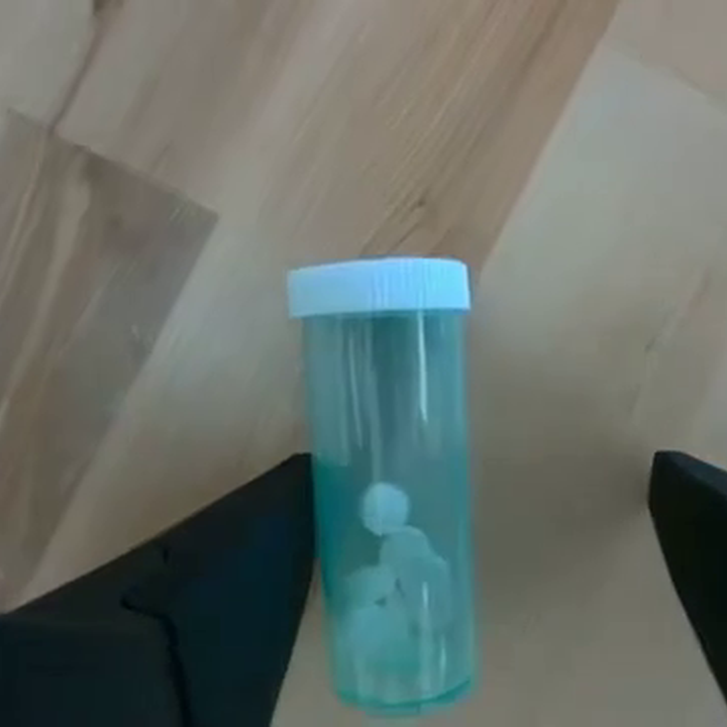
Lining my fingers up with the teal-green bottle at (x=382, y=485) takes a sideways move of 0.6 in to the left.
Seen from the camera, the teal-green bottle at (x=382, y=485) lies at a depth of 3.6 in.
